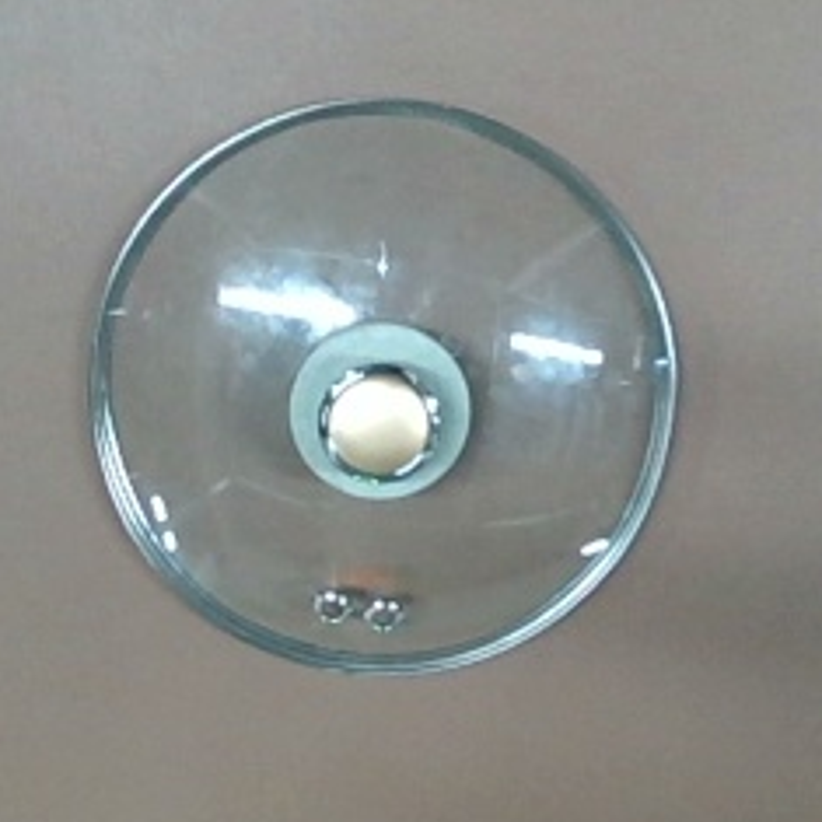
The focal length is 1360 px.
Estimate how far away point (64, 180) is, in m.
0.553
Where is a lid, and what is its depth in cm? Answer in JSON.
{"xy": [390, 369], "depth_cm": 51.2}
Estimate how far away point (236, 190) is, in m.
0.550
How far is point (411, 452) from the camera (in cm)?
50.9
